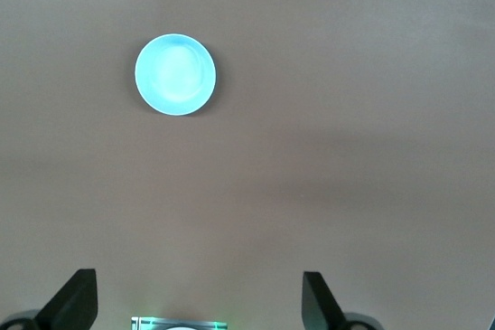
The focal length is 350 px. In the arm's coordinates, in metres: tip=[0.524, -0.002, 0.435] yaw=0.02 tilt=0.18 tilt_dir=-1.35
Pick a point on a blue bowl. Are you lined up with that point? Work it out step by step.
Blue bowl: pixel (174, 66)
Going straight down, the gripper lands at: (207, 112)
Offset right in the picture ≈ -0.050 m
Offset up in the picture ≈ 0.076 m
Picture right, in the arm's axes = (cos(yaw), sin(yaw)) = (cos(0.02), sin(0.02)) = (1.000, 0.020)
Picture up, in the arm's axes = (-sin(yaw), cos(yaw)) = (-0.020, 1.000)
Move = offset right × picture right + offset up × picture up = -0.050 × (1.000, 0.020) + 0.076 × (-0.020, 1.000) = (-0.052, 0.075) m
Target = tip + move = (0.524, -0.002) + (-0.052, 0.075) = (0.472, 0.073) m
Length of the move = √((-0.052)² + 0.075²) = 0.091 m
Lined up (within 0.02 m)? 0.091 ≥ 0.02, so no
